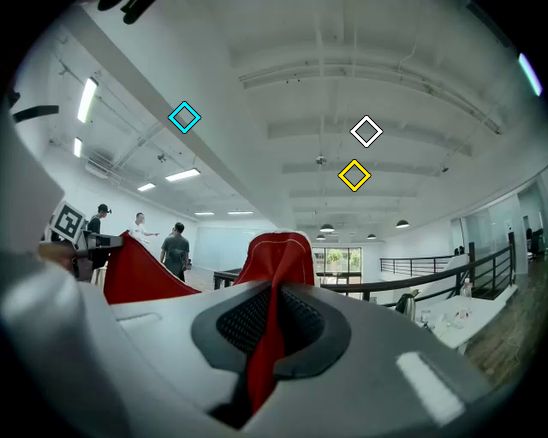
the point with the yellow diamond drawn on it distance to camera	3.59 m
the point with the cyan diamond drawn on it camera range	0.74 m
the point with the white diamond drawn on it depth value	2.00 m
